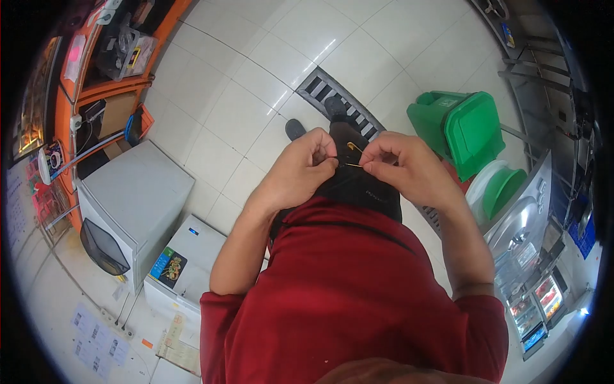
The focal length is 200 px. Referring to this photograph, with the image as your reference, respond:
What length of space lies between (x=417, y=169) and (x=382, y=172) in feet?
0.16

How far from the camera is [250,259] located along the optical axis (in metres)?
0.29

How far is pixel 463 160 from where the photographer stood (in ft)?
2.36

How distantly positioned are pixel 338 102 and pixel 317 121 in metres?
0.18

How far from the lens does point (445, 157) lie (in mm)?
807

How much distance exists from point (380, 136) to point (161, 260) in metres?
1.56

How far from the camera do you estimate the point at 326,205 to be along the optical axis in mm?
320

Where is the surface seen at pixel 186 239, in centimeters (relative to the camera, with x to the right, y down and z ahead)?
(-101.5, 35.6, 140.9)

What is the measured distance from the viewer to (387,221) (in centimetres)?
30.1

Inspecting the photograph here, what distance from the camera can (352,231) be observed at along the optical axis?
0.862 ft

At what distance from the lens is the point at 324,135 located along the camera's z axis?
10.65 inches

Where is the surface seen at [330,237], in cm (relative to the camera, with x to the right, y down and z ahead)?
(3.1, 5.4, 26.1)

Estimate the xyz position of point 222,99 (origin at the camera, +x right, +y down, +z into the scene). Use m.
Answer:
(-0.568, -0.656, 1.120)

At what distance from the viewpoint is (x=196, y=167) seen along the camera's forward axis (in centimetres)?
140.6

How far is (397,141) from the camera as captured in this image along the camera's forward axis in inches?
8.31
